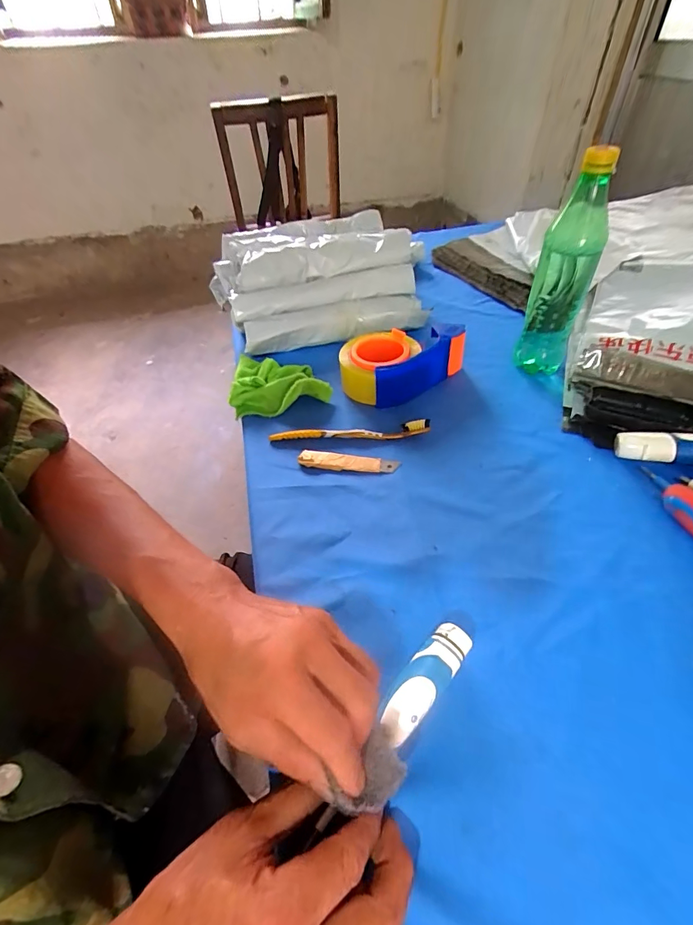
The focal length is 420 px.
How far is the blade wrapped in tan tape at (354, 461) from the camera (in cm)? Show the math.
Opposite edges: (297, 457), (396, 469)
True size parallel to the image plane ~ 11.0 cm
Size in pixels = sqrt((396 - 297)**2 + (469 - 457)**2) = 100 px
Depth = focal length * true size / size in pixels = 420 * 11.0 / 100 = 46.2 cm
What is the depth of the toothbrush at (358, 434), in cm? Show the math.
Opposite edges: (269, 441), (430, 428)
True size parallel to the image plane ~ 18.8 cm
Size in pixels = sqrt((430 - 269)**2 + (441 - 428)**2) = 162 px
Depth = focal length * true size / size in pixels = 420 * 18.8 / 162 = 48.7 cm
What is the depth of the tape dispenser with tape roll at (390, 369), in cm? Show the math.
Opposite edges: (340, 373), (463, 359)
True size parallel to the image plane ~ 16.1 cm
Size in pixels = sqrt((463 - 340)**2 + (373 - 359)**2) = 124 px
Depth = focal length * true size / size in pixels = 420 * 16.1 / 124 = 54.5 cm
